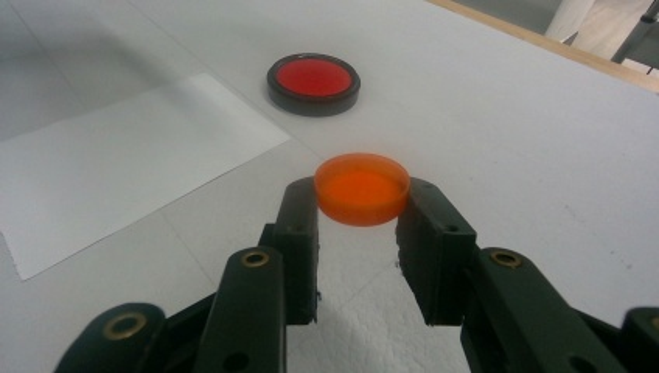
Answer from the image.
**depth of the surface at 566,230
(Unit: centimeters) Format: JSON**
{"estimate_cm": 18.4}

**How far does the surface at 195,173 sit from the surface at 362,78, in centimeters? Format: JSON**
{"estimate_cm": 15.7}

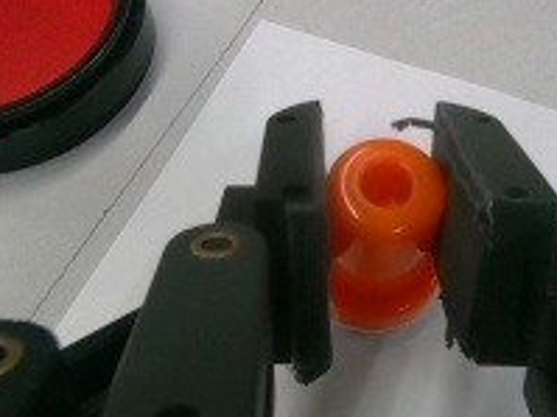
**depth of the surface at 40,233
(Unit: centimeters) Format: JSON**
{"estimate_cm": 12.7}

**How far does the surface at 51,127 sit from the surface at 499,90, in centimeters? Format: JSON**
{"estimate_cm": 9.8}

